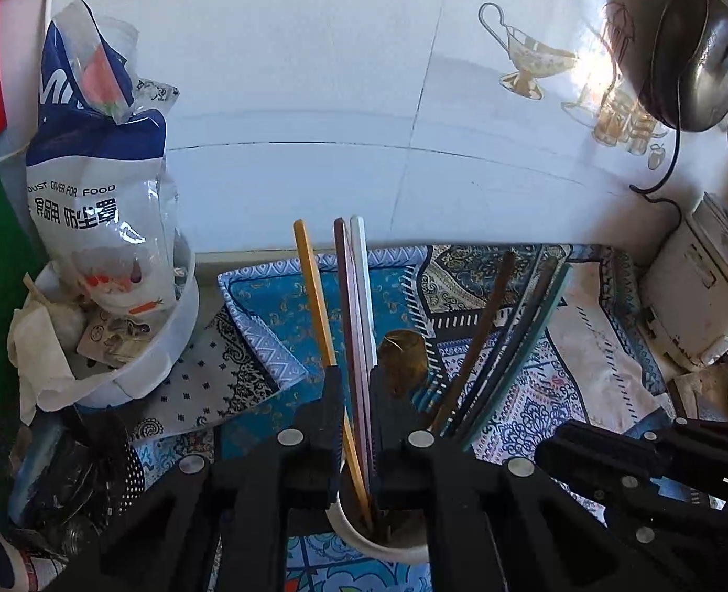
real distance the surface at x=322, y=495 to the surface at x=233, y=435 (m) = 0.225
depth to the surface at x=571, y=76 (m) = 0.215
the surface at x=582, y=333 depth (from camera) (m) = 0.387
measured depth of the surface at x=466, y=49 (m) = 0.201
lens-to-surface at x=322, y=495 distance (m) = 0.066
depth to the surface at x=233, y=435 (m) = 0.250
